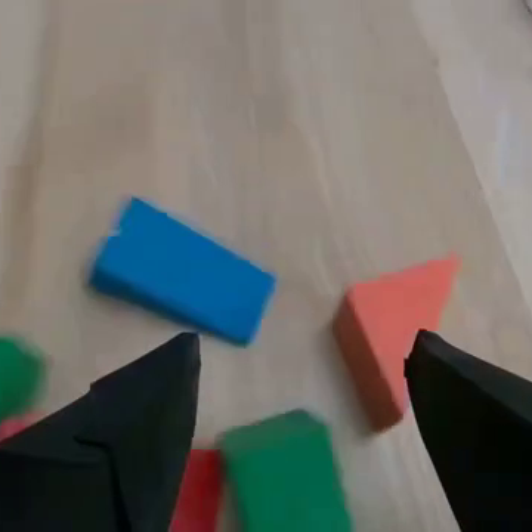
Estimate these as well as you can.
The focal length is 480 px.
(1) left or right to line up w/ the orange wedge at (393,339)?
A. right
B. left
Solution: A
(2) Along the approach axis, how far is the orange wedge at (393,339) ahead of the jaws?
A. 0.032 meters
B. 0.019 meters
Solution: A
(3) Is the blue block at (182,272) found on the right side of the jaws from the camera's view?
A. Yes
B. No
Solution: B
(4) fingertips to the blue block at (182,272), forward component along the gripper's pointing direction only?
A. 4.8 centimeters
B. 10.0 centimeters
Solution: A
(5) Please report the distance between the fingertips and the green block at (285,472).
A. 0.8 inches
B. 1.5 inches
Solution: B
